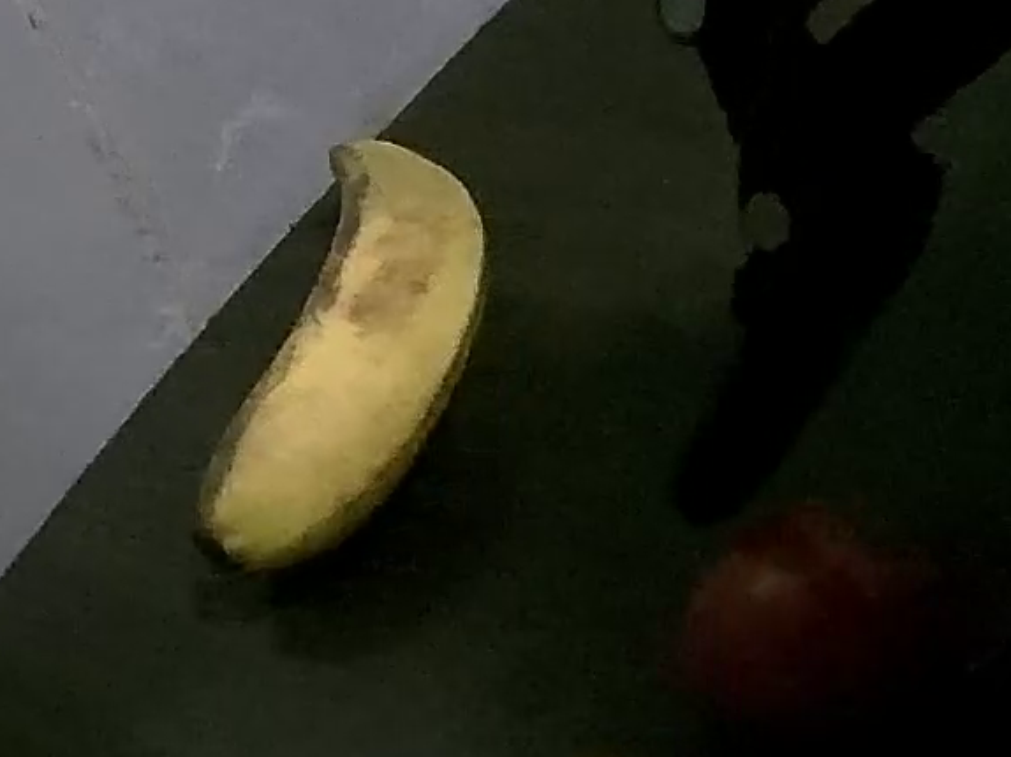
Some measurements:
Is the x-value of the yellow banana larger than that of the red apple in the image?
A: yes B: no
B: no
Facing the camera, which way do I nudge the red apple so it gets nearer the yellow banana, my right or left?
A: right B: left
A: right
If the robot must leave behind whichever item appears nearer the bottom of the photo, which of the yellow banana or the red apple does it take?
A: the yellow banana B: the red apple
A: the yellow banana
